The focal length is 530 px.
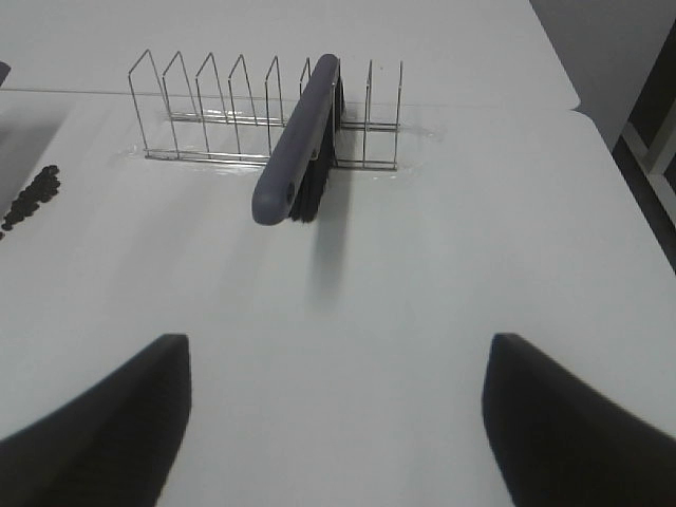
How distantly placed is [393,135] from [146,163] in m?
0.298

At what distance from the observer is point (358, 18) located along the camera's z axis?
89.3 cm

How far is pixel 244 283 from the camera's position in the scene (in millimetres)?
491

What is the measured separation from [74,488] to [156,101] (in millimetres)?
704

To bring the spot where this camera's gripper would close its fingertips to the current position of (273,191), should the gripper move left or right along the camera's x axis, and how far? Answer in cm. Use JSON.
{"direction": "left", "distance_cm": 4.7}

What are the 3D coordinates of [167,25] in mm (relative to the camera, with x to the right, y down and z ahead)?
(-277, -340, 866)

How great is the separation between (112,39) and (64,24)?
104 millimetres

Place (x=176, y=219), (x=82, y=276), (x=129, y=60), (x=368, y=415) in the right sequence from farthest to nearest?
(x=129, y=60), (x=176, y=219), (x=82, y=276), (x=368, y=415)

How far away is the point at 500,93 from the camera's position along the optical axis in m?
0.731

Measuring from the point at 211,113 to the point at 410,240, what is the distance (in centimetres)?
32.8

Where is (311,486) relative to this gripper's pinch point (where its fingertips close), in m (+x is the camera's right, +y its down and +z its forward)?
(-0.019, 0.141, 0.246)

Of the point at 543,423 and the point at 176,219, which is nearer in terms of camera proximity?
the point at 543,423

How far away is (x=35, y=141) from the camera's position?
25.36 inches

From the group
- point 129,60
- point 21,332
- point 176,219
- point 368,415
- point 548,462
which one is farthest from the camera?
point 129,60

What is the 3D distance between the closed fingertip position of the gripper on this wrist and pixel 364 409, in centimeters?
30.3

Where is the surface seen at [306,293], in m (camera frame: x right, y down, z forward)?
(-0.029, 0.053, 0.484)

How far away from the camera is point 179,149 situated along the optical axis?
635 millimetres

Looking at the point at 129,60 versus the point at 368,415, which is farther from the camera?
the point at 129,60

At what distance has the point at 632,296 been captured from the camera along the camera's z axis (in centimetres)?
48.4

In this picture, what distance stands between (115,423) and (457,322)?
40.7 cm

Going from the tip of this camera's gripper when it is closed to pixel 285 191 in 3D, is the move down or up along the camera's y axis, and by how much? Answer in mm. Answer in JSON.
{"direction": "up", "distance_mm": 63}

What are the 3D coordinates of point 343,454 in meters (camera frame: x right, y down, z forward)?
(0.004, 0.157, 0.381)

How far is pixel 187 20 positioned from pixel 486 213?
2.014 ft

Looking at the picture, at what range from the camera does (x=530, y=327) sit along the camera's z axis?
0.458m

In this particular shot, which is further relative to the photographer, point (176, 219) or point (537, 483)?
point (176, 219)

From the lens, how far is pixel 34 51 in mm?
801

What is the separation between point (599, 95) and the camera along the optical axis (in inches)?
49.26
